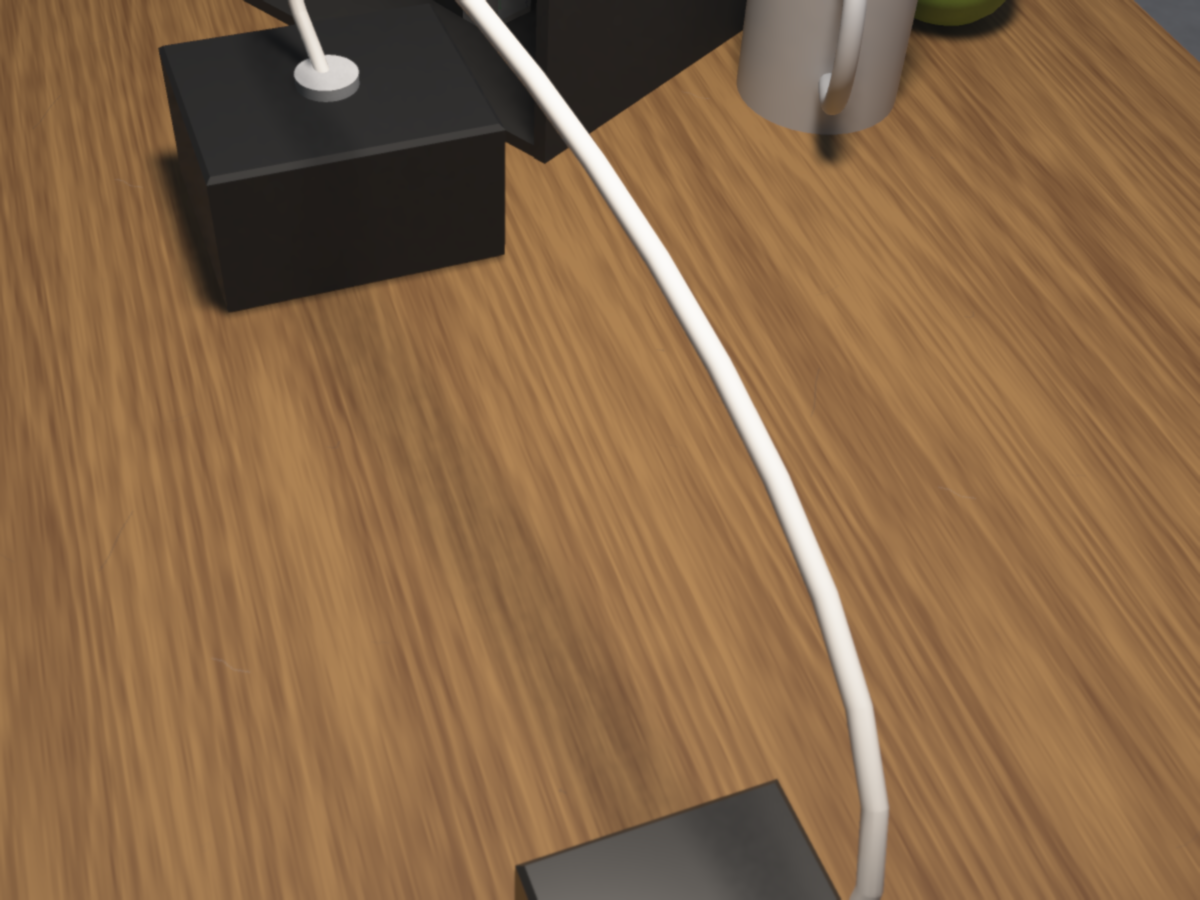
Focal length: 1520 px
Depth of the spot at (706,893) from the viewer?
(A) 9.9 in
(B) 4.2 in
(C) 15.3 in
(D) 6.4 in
(C)
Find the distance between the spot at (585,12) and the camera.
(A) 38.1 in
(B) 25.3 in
(B)
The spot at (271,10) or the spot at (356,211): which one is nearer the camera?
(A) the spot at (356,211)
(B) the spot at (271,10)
(A)
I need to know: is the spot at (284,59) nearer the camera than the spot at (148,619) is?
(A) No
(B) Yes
(A)
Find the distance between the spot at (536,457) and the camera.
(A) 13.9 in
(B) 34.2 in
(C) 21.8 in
(C)
